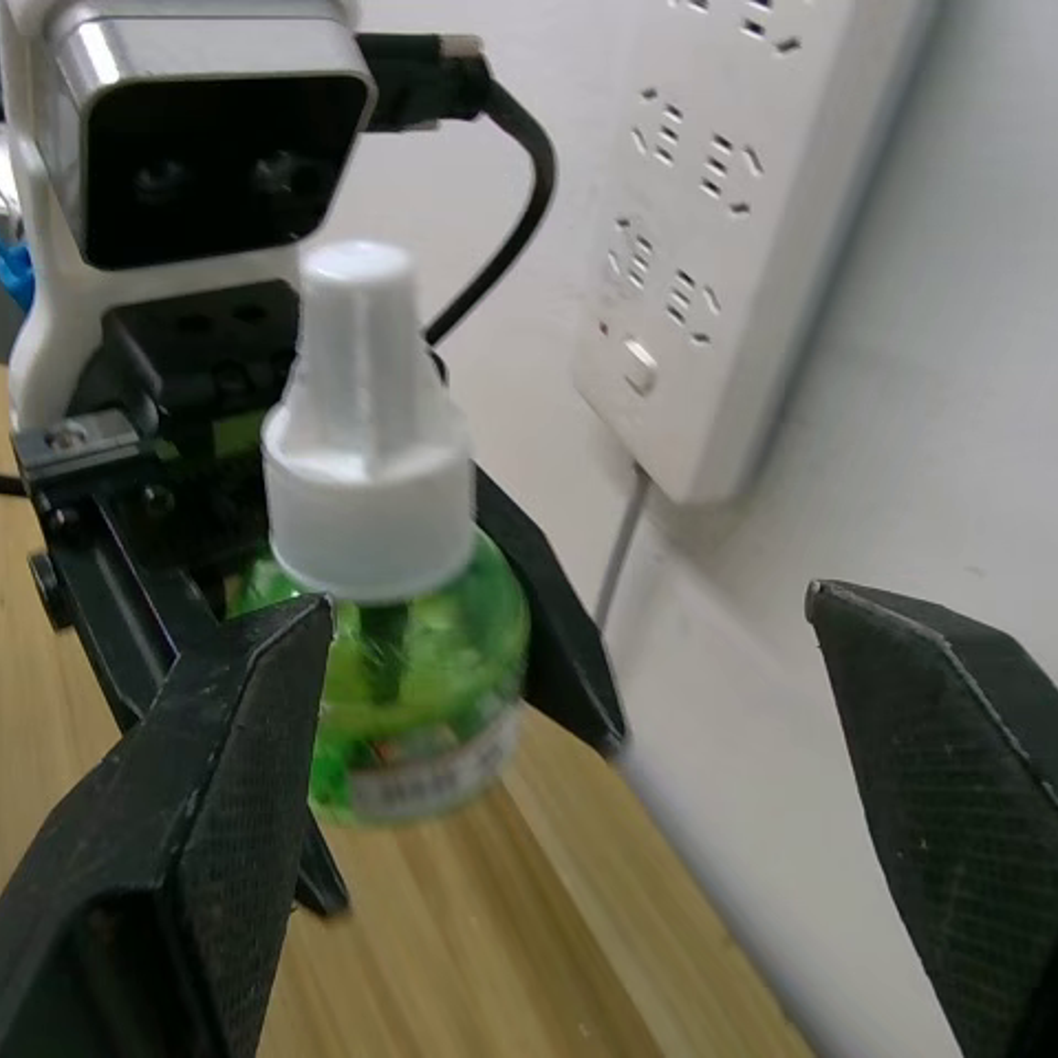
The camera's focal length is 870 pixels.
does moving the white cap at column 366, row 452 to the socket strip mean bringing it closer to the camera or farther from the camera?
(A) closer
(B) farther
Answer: (B) farther
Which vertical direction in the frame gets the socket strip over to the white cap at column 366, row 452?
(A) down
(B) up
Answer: (A) down
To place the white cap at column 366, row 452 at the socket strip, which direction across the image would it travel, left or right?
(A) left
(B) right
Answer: (B) right
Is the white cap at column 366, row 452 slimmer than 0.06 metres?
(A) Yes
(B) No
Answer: (A) Yes
